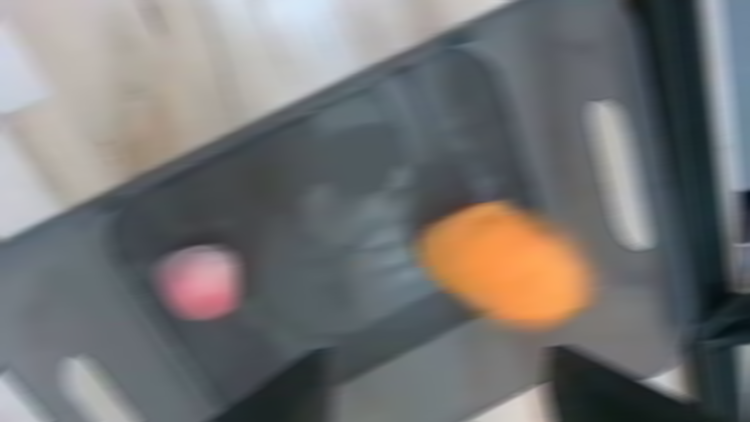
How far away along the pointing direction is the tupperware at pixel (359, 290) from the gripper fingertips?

129 millimeters.

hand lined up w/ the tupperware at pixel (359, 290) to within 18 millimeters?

No.

